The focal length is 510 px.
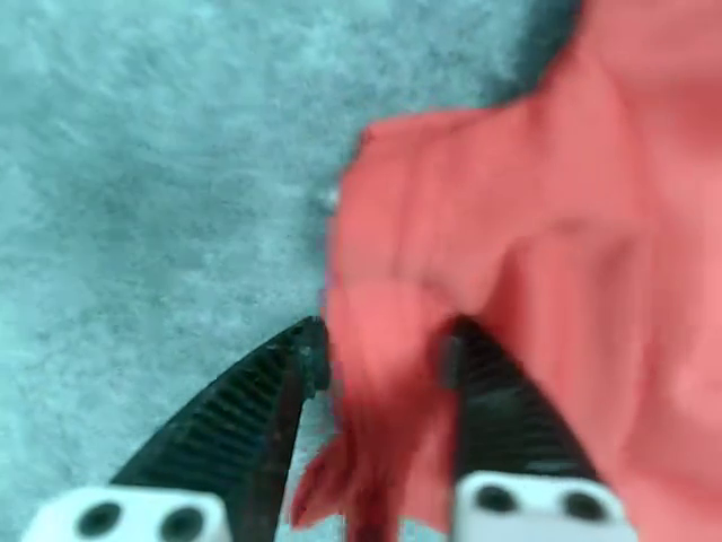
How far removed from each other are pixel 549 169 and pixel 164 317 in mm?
93

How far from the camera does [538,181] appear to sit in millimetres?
103

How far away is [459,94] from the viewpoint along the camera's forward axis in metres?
0.093

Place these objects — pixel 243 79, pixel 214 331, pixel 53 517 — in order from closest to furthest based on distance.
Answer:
pixel 53 517
pixel 243 79
pixel 214 331

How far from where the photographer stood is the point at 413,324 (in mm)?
124

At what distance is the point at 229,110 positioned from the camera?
0.098 m

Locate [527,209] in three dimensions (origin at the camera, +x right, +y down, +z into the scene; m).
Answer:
(0.036, -0.011, 0.107)

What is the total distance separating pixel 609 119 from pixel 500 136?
0.80 inches

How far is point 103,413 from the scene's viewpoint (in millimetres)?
142

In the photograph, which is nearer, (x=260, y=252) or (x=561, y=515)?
(x=561, y=515)

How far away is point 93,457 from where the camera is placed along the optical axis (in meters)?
0.151

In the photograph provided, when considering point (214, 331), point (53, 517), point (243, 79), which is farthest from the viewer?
point (214, 331)

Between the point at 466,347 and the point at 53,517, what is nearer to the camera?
the point at 53,517

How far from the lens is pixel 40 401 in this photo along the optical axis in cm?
14.1

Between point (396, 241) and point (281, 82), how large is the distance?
40mm

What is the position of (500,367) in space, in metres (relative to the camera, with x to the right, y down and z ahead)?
(0.031, 0.022, 0.108)

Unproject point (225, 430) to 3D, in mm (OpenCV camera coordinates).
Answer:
(-23, 30, 93)

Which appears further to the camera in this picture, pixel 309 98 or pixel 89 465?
pixel 89 465

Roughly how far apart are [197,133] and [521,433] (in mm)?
81

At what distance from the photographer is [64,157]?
0.345ft

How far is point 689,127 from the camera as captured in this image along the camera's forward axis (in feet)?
0.315

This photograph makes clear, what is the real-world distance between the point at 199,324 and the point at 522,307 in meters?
0.076

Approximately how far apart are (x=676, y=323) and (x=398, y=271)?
0.204ft
